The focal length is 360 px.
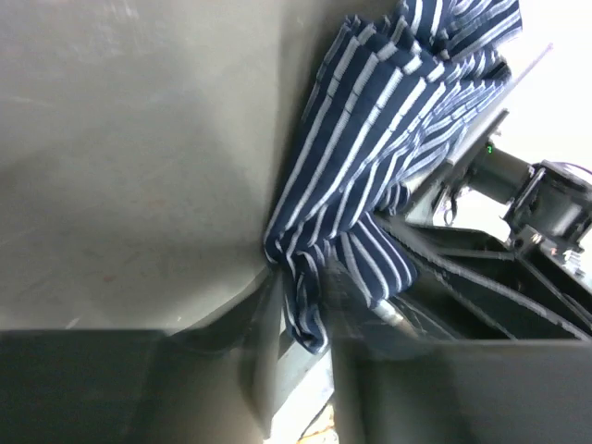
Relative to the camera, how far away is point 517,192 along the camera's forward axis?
426 millimetres

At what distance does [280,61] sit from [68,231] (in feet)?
0.201

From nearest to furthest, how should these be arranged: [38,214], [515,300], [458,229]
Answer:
1. [38,214]
2. [515,300]
3. [458,229]

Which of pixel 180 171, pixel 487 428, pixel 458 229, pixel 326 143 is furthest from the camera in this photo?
pixel 458 229

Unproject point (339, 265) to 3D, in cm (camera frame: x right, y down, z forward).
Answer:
(1.5, 1.6, 13.9)

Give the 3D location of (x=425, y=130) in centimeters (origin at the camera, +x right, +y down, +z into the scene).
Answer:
(4.7, -3.4, 13.5)

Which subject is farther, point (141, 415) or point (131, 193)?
point (131, 193)

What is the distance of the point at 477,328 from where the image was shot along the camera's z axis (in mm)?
163

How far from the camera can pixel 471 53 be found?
0.387ft

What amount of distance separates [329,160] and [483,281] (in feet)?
0.311

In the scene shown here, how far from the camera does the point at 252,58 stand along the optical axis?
8.2 cm

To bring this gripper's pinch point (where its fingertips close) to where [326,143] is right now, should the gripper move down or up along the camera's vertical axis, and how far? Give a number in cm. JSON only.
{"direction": "up", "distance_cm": 4.3}

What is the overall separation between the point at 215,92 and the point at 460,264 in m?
0.146

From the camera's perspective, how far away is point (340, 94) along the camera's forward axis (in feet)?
0.330

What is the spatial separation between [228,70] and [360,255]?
0.293 feet

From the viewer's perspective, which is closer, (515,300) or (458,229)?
(515,300)

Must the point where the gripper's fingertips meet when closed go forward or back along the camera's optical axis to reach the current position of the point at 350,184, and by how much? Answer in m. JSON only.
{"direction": "back", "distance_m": 0.023}

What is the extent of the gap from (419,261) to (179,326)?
4.18 inches

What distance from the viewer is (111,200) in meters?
0.073

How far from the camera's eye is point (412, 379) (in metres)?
0.032

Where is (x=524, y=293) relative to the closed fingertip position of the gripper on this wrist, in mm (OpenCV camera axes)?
(104, 14, 19)

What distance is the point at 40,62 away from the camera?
0.050 meters

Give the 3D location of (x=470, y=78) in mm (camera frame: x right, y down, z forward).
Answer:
(60, -51, 126)

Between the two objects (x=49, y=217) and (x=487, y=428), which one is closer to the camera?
(x=487, y=428)

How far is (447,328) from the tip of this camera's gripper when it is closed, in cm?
7.3

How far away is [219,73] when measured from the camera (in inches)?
3.02

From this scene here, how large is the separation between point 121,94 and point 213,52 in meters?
0.021
